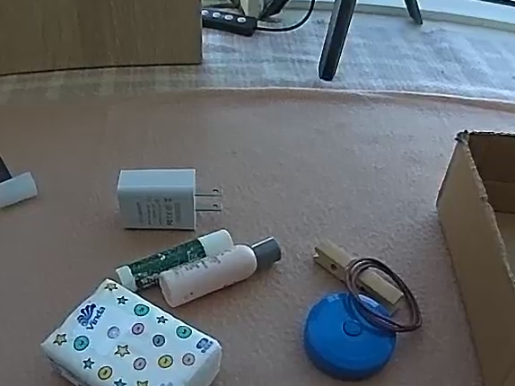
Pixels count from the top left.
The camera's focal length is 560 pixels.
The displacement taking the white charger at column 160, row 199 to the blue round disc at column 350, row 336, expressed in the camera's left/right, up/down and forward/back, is 4.0 inches right, 3.0 inches down and 1.9 inches back.
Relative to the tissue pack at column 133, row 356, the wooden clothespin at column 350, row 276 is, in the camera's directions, 4.6 inches right, 1.5 inches up and 1.6 inches forward.
